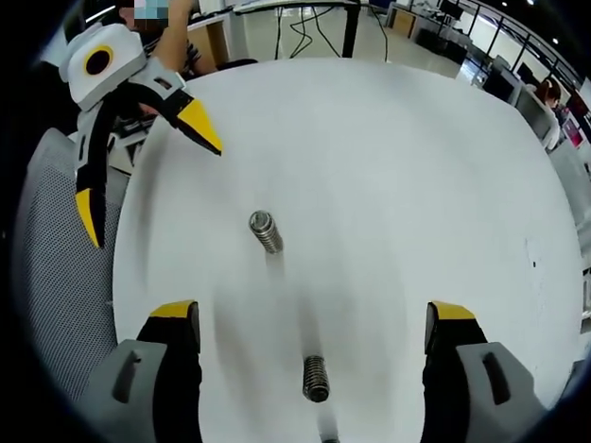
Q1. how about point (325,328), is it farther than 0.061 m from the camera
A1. yes

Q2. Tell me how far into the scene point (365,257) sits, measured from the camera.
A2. 0.159 m

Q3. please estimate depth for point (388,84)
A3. 0.266 m

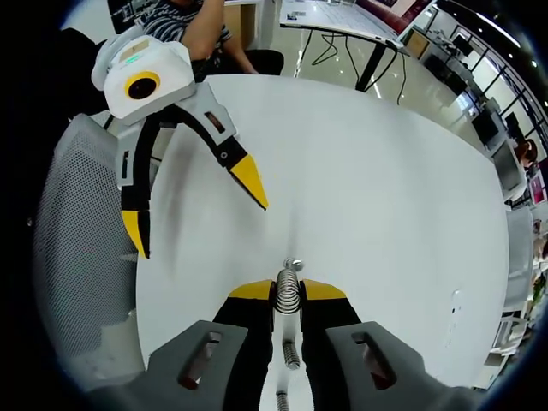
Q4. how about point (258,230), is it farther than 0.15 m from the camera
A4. yes

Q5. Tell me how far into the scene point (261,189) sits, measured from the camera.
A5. 0.153 m

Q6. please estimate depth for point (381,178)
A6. 0.262 m

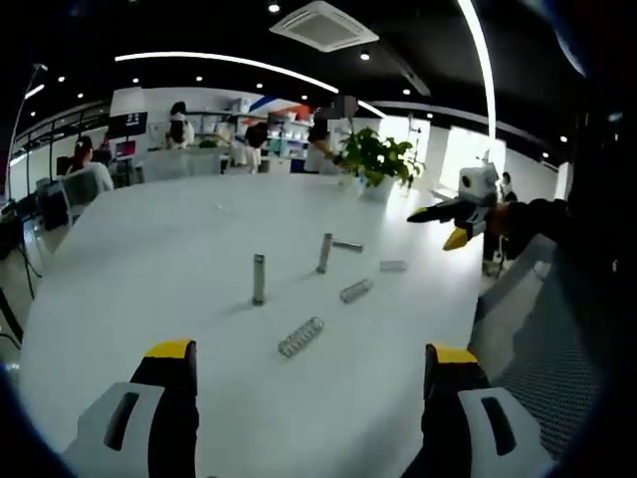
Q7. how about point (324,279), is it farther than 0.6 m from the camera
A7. no

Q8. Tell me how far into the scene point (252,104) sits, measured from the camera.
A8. 4.056 m

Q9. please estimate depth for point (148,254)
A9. 0.257 m

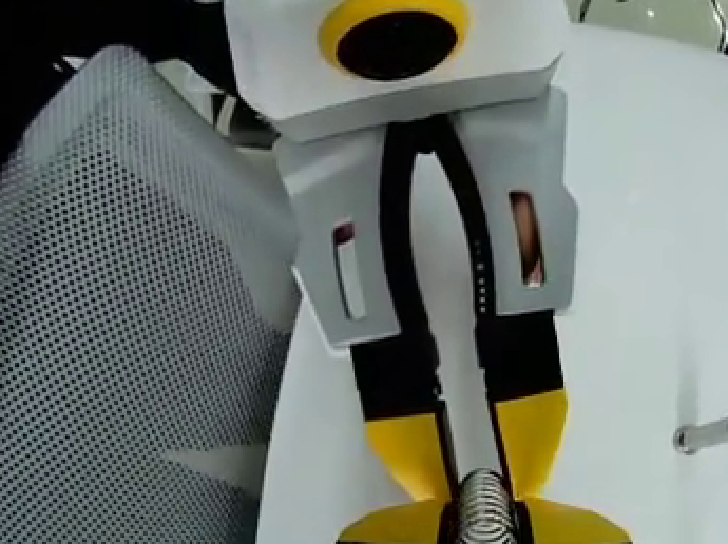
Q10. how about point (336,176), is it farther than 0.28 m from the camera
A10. no

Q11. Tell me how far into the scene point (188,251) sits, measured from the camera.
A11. 0.224 m

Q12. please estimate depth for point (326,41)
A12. 0.072 m

